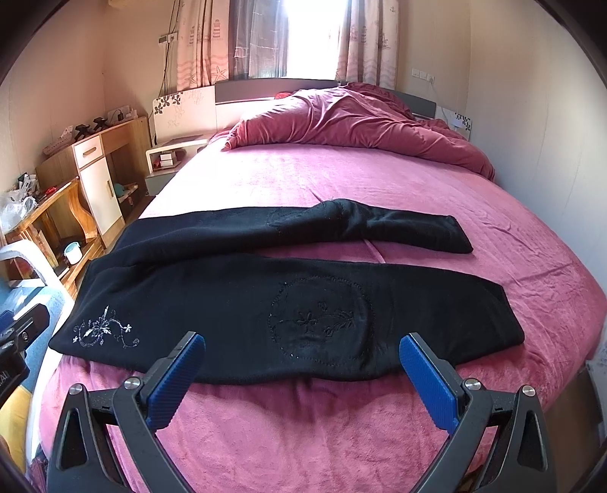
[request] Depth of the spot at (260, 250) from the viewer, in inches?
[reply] 14.9 inches
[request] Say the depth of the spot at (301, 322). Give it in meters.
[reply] 0.293 meters
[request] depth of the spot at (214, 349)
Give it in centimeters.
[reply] 25.4 centimeters
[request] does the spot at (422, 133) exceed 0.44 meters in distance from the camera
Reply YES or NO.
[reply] YES
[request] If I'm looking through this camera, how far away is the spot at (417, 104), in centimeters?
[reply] 151.6 centimeters
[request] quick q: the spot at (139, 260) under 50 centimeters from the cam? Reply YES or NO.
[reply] YES
